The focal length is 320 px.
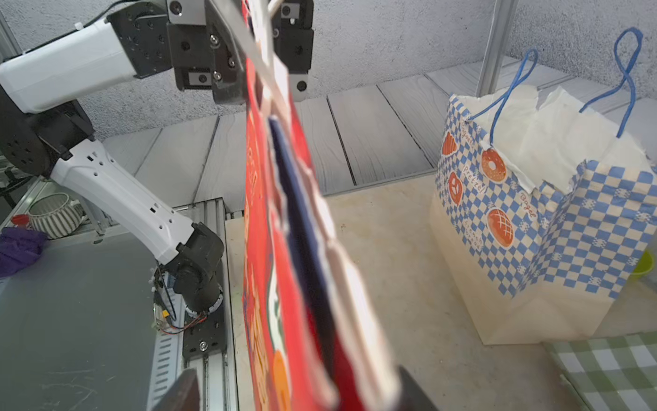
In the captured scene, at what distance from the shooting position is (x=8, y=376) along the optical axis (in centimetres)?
45.6

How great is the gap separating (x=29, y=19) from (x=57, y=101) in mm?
305

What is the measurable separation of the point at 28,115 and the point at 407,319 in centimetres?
57.3

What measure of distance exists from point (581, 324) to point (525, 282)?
11.7cm

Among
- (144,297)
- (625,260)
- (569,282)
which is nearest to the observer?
(625,260)

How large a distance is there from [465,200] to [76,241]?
2.637 ft

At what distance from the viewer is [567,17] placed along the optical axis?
64.2 centimetres

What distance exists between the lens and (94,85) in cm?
30.3

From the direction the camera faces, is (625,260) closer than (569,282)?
Yes

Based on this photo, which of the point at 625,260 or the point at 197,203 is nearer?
the point at 625,260

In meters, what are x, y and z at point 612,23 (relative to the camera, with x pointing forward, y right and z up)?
(0.583, 0.478, 0.290)

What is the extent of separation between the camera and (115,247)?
0.654 meters

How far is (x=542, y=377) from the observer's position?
1.534ft

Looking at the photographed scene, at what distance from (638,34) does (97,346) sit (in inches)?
39.55

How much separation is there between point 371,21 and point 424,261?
0.460 metres

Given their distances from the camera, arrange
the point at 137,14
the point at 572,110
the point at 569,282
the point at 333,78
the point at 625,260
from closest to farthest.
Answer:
the point at 137,14
the point at 625,260
the point at 569,282
the point at 572,110
the point at 333,78

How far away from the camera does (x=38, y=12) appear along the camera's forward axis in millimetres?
460

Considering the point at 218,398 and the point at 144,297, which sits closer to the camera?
the point at 218,398

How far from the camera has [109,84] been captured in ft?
0.996

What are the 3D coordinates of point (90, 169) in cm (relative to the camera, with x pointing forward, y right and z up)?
(37.5, -30.9, 4.3)

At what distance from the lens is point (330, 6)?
612mm

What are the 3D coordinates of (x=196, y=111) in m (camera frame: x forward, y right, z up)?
(0.638, -0.284, 0.185)

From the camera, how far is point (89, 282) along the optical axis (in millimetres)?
587
